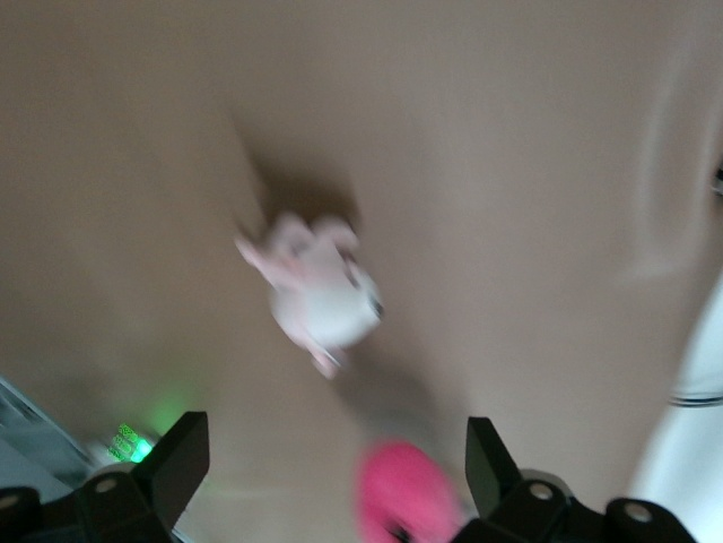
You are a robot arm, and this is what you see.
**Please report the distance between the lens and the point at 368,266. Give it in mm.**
539

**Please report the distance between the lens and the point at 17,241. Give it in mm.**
580

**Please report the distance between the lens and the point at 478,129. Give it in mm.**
457

